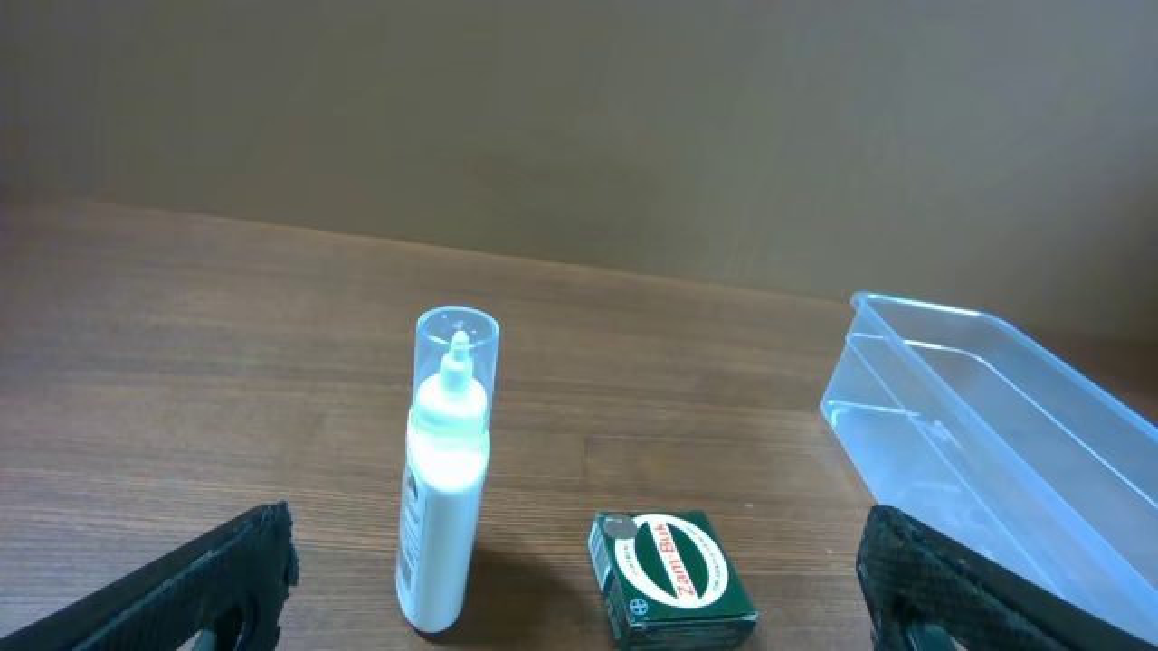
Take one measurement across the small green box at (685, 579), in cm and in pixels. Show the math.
Physical span ≈ 6.7 cm
Edges: (598, 581), (739, 578)
Span in the image = √((739 − 598)² + (581 − 578)²) = 141 px
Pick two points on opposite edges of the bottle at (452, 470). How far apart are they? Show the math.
Physical span ≈ 2.9 cm
Edges: (405, 466), (485, 473)
Span in the image = √((485 − 405)² + (473 − 466)²) = 80 px
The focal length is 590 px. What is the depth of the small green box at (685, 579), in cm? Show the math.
Distance from the camera = focal length × physical span ÷ span in the image = 590 × 6.7 ÷ 141 = 28.0 cm
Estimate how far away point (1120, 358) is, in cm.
71.0
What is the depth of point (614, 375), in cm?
46.1
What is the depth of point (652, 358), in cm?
49.5
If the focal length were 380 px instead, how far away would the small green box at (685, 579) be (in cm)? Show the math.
Distance from the camera = focal length × physical span ÷ span in the image = 380 × 6.7 ÷ 141 = 18.1 cm
